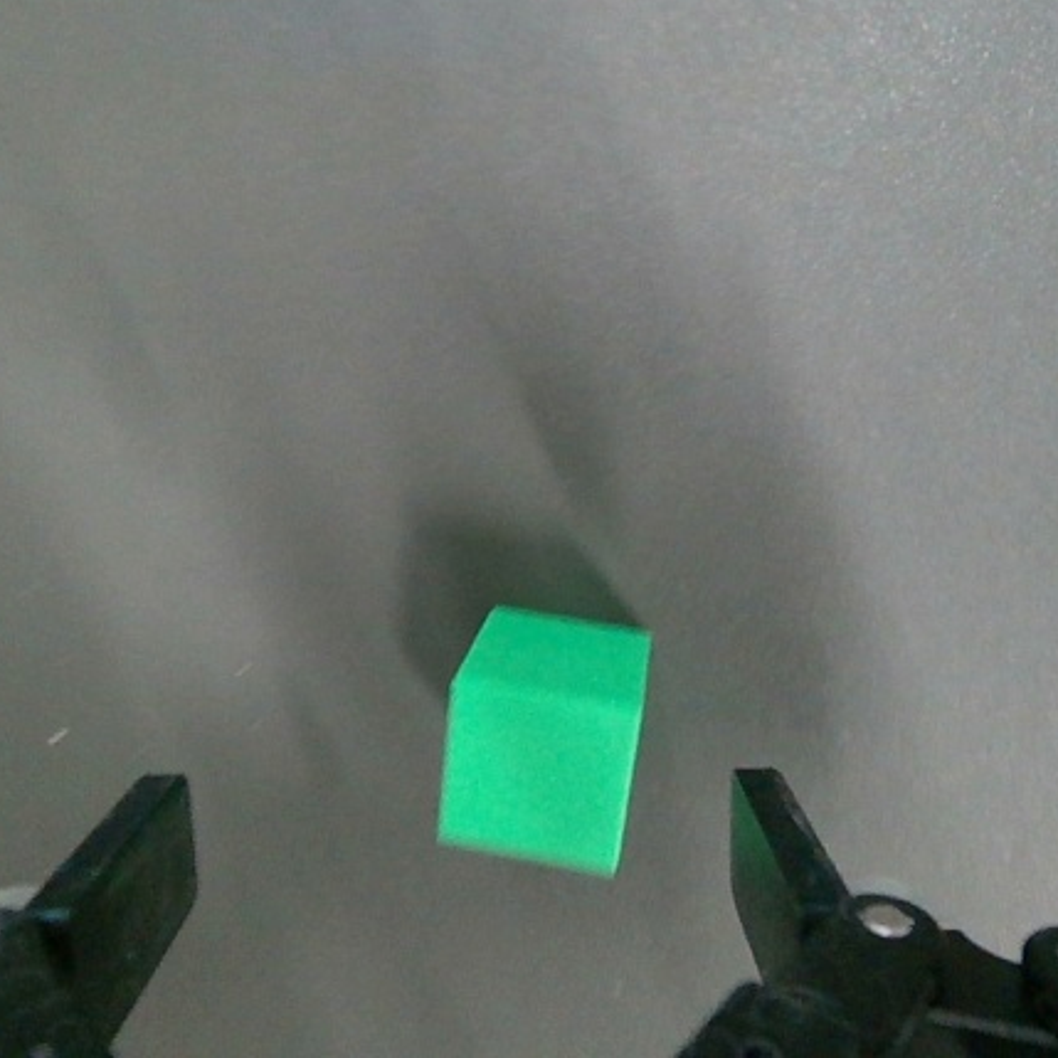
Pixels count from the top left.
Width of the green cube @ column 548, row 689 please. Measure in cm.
3.4 cm
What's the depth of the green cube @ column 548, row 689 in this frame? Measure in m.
0.175 m
